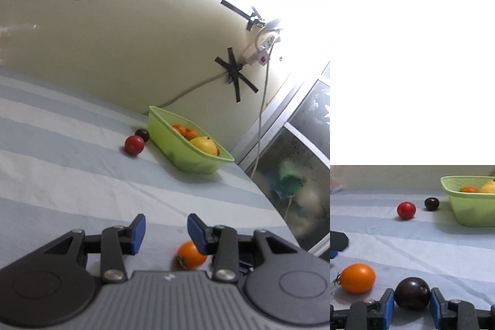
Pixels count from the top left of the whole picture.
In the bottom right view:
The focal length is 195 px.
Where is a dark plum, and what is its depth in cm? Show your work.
Position in the image: (412, 297)
Edge pixels: (409, 309), (416, 277)
Span in pixels = √((416 − 409)² + (309 − 277)²) = 33 px
True span ≈ 2.2 cm
Depth = focal length × true span ÷ span in pixels = 195 × 2.2 ÷ 33 = 13.0 cm
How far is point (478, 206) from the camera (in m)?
0.24
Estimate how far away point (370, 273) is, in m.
0.16
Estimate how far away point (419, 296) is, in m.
0.12
